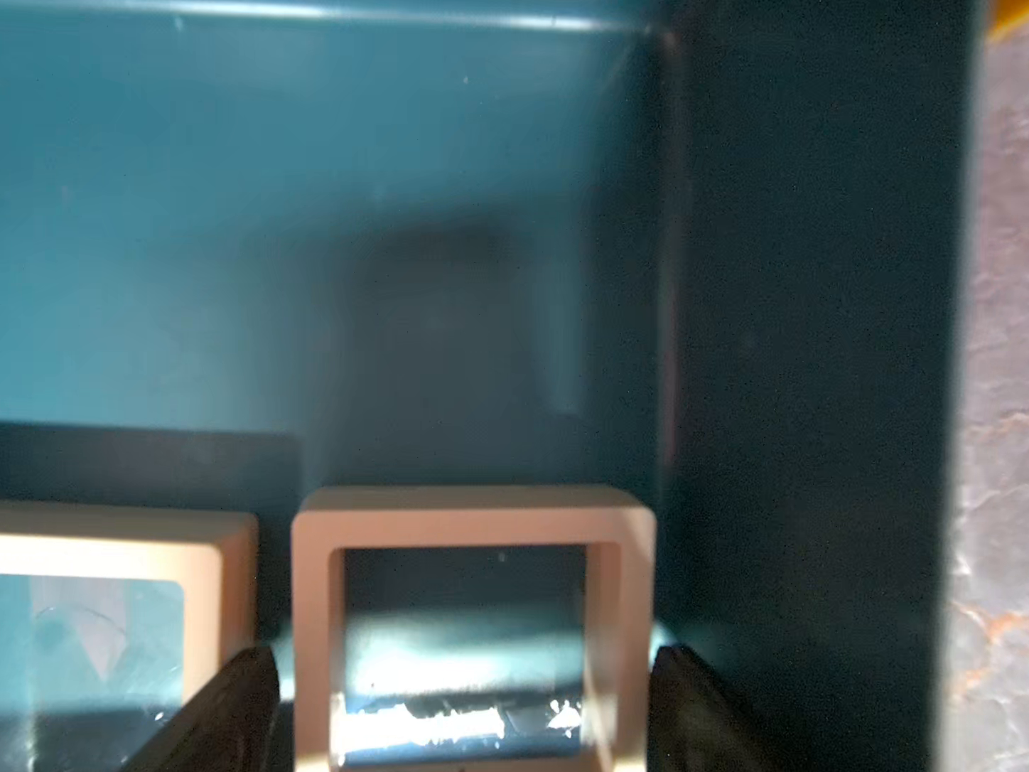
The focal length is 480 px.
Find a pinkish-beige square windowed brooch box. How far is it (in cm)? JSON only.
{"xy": [470, 515], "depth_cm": 9.0}
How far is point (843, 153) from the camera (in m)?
0.067
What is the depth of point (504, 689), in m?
0.114
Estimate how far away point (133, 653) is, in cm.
10.7
